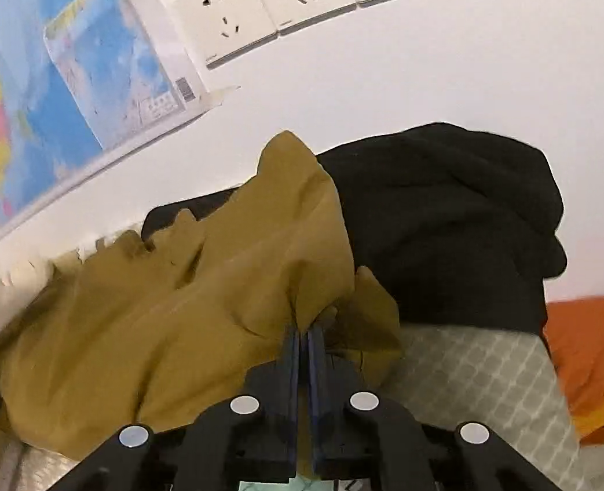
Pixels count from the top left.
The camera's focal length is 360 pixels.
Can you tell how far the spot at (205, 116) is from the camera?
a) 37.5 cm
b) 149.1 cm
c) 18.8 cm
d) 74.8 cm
a)
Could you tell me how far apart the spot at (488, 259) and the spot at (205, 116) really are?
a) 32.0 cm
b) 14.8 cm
a)
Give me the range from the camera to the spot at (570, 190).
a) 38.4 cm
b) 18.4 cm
a)
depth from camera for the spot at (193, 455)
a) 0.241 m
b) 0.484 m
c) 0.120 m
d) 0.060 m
d)
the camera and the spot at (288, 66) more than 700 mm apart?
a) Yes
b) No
b)
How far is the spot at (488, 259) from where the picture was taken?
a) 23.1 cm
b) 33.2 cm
a)
